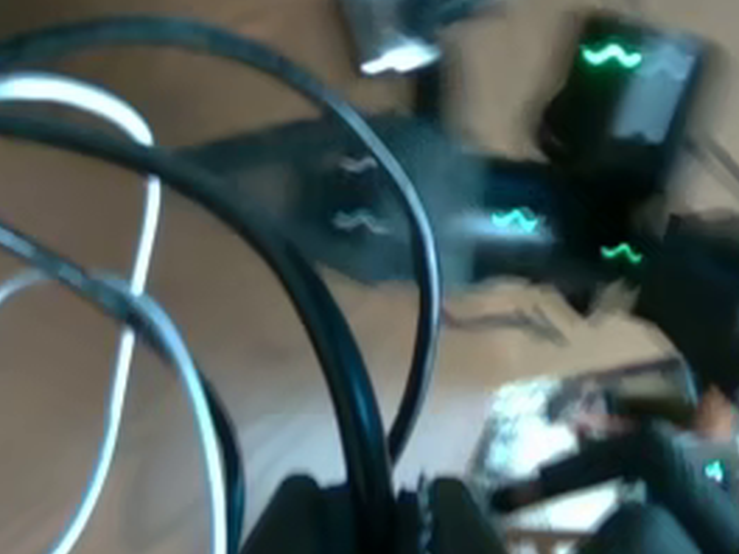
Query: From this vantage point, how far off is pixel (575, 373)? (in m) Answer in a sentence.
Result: The depth is 1.041 m.
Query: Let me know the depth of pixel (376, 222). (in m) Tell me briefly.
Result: Maybe 0.340 m.
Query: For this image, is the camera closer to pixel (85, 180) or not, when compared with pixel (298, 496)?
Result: no
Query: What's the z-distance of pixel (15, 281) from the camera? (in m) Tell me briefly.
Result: About 0.465 m from the camera.
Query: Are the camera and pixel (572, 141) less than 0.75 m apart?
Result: yes
